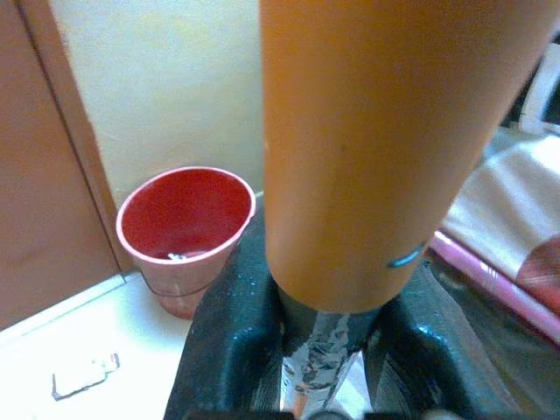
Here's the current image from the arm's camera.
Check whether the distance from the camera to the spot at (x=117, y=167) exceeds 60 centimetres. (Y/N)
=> Y
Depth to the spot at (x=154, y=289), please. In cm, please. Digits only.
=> 77
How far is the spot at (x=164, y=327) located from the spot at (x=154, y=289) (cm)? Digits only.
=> 13
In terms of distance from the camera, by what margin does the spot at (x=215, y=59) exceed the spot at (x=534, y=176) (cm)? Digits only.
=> 21
